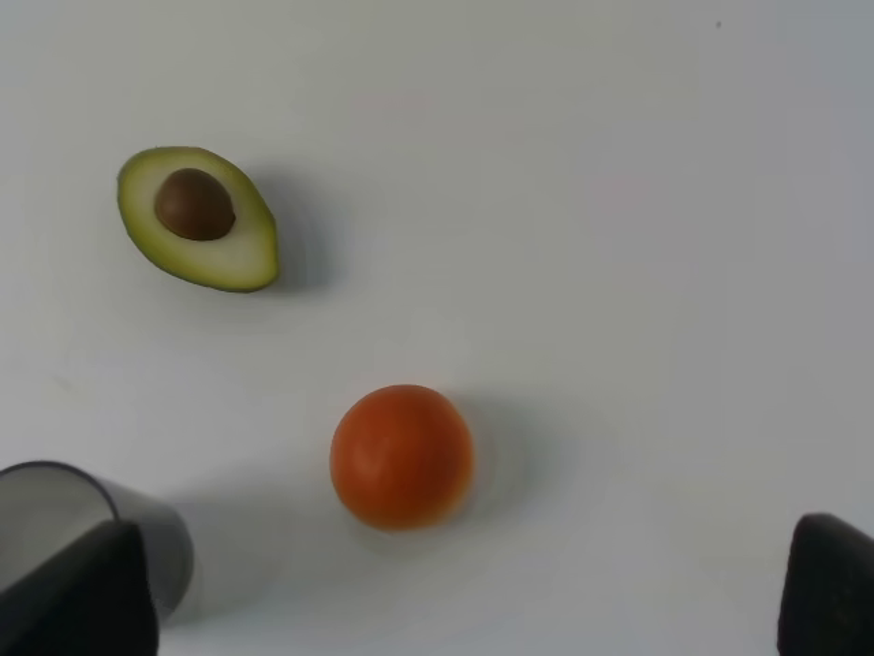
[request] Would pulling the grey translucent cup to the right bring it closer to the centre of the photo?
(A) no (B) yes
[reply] B
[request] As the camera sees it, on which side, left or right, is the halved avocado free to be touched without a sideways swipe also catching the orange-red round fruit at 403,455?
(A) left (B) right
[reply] A
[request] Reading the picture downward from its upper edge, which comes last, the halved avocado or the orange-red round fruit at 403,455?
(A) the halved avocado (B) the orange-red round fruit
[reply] B
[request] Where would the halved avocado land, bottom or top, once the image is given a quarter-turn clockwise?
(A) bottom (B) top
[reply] B
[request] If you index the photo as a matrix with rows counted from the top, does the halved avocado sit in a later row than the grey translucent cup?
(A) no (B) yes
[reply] A
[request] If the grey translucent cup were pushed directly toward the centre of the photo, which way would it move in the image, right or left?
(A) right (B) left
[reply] A
